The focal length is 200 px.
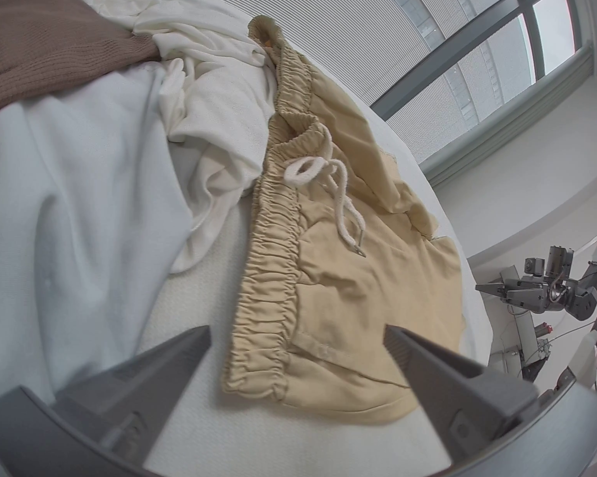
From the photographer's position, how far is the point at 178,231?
76mm

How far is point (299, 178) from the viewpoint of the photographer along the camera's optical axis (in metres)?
0.12

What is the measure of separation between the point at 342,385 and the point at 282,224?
0.328ft

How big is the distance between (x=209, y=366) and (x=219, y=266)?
0.05 m

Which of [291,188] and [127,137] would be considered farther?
[291,188]

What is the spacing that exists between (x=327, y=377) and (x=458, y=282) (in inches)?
12.90

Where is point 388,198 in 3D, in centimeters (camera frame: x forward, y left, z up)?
(22.3, -10.8, 4.7)

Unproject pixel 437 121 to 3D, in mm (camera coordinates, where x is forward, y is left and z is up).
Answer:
(1205, -1075, 884)

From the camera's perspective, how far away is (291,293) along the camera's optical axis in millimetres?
103

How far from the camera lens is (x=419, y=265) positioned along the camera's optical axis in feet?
0.95

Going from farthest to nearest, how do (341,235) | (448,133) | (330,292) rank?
1. (448,133)
2. (341,235)
3. (330,292)

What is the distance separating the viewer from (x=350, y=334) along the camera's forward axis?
123mm

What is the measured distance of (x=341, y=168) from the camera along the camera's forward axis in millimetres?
145

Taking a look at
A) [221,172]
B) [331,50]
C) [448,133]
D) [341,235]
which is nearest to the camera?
[221,172]

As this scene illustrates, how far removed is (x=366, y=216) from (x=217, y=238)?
165 mm

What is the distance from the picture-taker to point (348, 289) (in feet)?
0.45

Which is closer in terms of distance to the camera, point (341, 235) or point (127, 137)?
point (127, 137)

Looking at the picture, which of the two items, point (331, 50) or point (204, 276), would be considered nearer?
point (204, 276)

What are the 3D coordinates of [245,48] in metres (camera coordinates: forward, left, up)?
(0.112, 0.040, 0.144)

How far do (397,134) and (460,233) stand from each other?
1.05 m

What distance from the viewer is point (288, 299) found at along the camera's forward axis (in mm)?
101

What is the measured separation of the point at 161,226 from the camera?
6.9 centimetres

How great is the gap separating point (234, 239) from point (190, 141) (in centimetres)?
5.8
